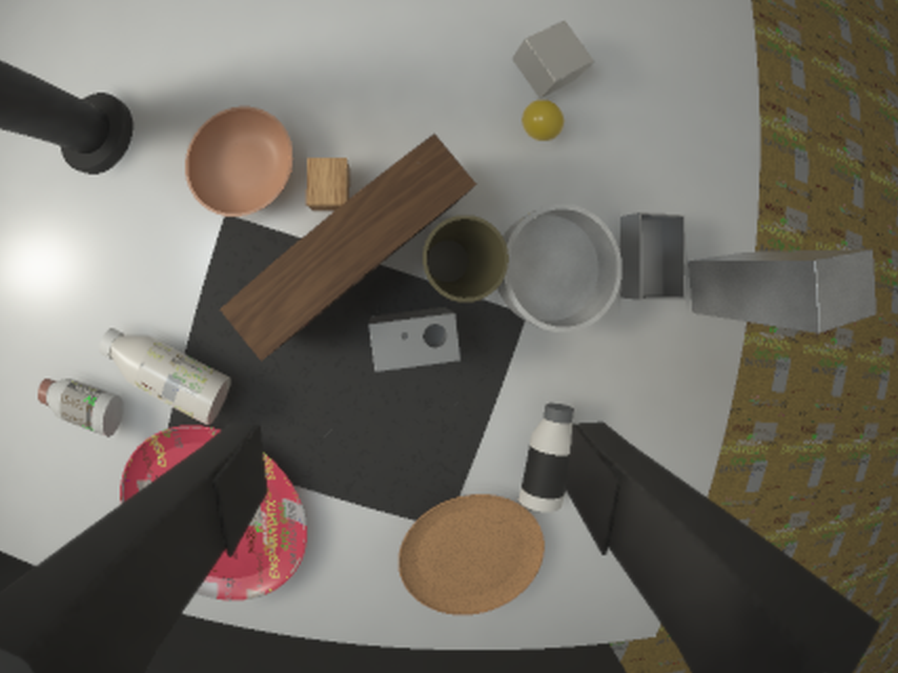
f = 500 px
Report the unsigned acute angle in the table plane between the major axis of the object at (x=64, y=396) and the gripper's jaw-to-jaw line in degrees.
14 deg.

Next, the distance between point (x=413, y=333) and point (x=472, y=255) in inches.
4.2 inches.

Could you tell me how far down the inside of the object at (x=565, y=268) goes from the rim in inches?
1.6 inches.

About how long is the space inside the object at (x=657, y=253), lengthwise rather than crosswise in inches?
3.3 inches.

